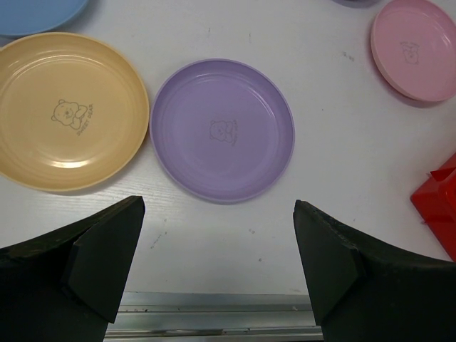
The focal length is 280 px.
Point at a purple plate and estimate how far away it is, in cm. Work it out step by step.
Position in the image: (222, 130)
Edges: (163, 86), (281, 174)
Span in the image = √((281 - 163)² + (174 - 86)²) = 147 px
Actual span ≈ 20.2 cm
Distance from the camera = focal length · actual span / span in the image = 280 · 20.2 / 147 = 38.5 cm
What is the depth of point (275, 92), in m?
0.407
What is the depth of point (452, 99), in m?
0.510
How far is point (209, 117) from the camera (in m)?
0.397
